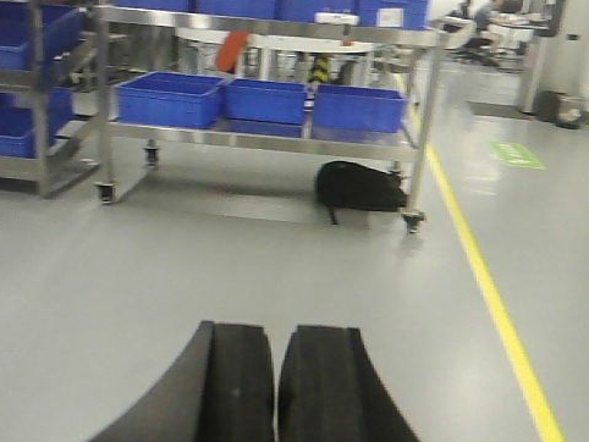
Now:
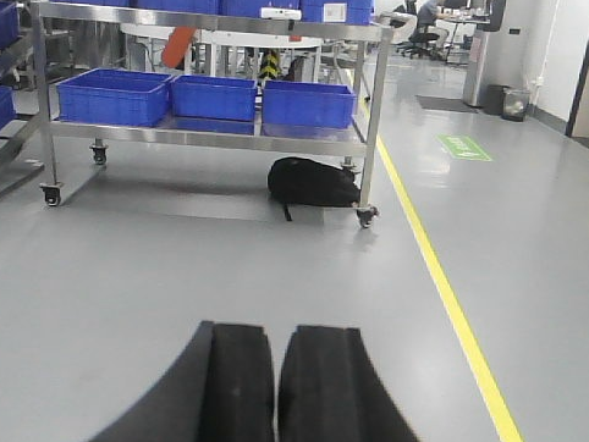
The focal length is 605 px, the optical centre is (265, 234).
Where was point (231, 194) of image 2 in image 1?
[278, 196]
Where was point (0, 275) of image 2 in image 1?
[58, 267]
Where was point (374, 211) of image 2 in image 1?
[421, 217]
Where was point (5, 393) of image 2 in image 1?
[62, 377]
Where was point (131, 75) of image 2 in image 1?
[186, 78]
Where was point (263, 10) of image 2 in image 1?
[318, 15]
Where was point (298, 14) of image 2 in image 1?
[355, 18]
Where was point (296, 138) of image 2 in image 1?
[344, 142]
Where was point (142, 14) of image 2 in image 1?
[197, 18]
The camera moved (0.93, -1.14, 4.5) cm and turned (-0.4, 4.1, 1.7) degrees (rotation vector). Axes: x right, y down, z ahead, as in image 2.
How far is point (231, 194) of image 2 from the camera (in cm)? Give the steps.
Same point in image 1: (278, 196)
Lens distortion: small
Without the rotation = (278, 196) rotated by (0.4, -4.1, -1.7) degrees = (233, 192)
Parallax in x = 233 - 231 = 2 px, too small to triangulate
Depth ≈ 300.2 cm
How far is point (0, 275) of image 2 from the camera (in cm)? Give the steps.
Same point in image 1: (58, 267)
Lens distortion: small
Without the rotation = (58, 267) rotated by (0.4, -4.1, -1.7) degrees = (9, 271)
Parallax in x = 9 - 0 = 9 px, too small to triangulate
Depth ≈ 205.3 cm
